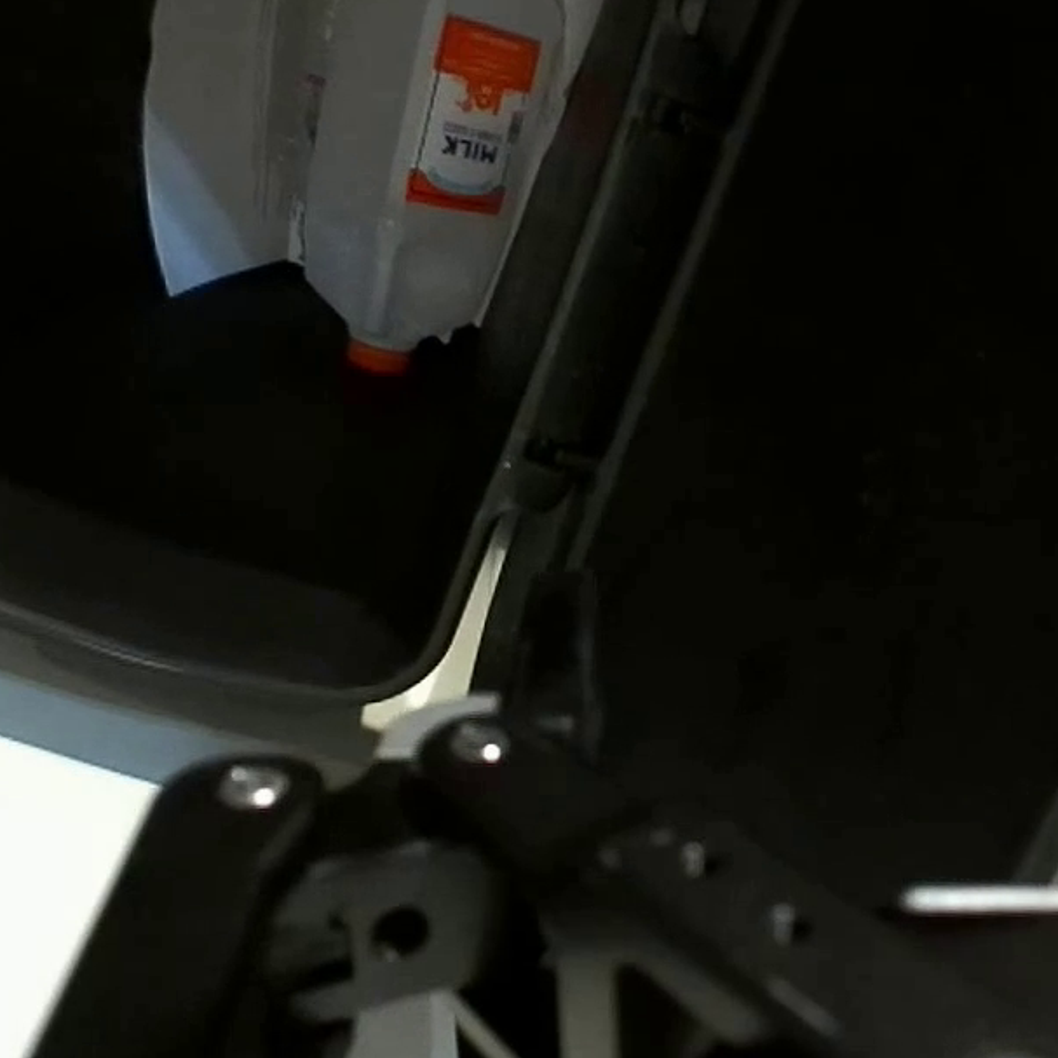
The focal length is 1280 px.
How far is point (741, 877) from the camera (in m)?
0.090
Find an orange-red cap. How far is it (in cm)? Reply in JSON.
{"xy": [377, 359], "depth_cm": 77.9}
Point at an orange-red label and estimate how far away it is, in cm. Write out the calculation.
Position in the image: (485, 60)
Edges: (450, 209), (495, 28)
Size in pixels = sqrt((495 - 450)^2 + (209 - 28)^2) = 187 px
Actual size: about 10.2 cm
Distance = focal length * actual size / size in pixels = 1280 * 10.2 / 187 = 69.8 cm
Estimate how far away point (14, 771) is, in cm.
49.1
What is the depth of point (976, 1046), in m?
0.072
